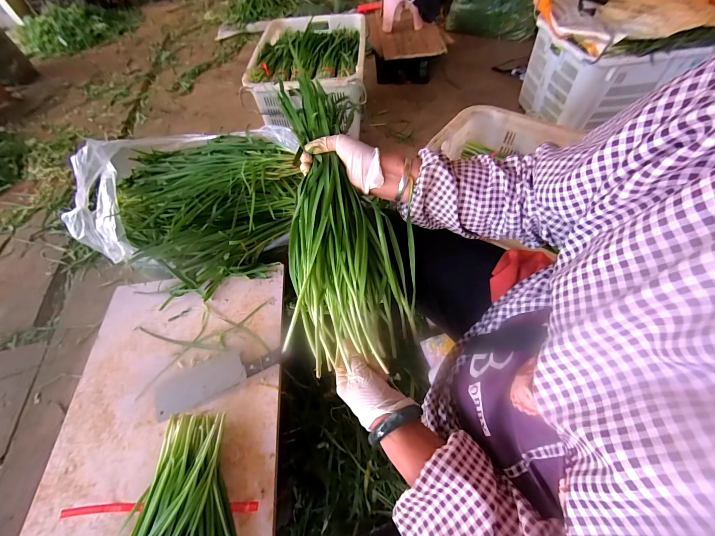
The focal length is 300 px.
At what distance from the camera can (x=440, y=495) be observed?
285 millimetres

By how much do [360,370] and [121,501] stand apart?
46.7 cm

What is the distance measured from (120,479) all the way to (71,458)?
11.2cm

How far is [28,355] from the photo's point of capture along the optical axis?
3.320 ft

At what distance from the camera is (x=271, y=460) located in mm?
495

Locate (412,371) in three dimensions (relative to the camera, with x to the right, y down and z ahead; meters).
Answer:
(0.129, 0.245, 0.712)

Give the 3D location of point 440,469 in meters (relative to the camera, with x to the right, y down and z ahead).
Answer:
(0.079, 0.192, 0.287)

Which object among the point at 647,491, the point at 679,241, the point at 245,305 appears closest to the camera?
the point at 647,491

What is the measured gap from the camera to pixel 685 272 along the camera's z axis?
161 millimetres

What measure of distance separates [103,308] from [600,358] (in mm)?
1380

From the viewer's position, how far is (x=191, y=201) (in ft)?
2.361

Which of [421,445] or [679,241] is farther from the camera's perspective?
[421,445]

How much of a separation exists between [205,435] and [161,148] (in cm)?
80.5

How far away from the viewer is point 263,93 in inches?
46.82

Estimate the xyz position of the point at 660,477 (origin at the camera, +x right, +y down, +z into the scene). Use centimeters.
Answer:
(15.8, 10.9, 15.7)

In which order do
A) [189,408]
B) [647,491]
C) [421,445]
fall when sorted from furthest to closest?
[189,408]
[421,445]
[647,491]

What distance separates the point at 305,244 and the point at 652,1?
5.642 ft

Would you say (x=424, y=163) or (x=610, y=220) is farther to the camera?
(x=424, y=163)

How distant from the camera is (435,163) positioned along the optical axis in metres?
0.390

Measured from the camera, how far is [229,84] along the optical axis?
2030mm

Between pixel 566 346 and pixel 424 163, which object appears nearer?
pixel 566 346

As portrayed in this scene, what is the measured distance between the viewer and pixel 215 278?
0.698 meters

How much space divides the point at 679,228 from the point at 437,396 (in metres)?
0.327
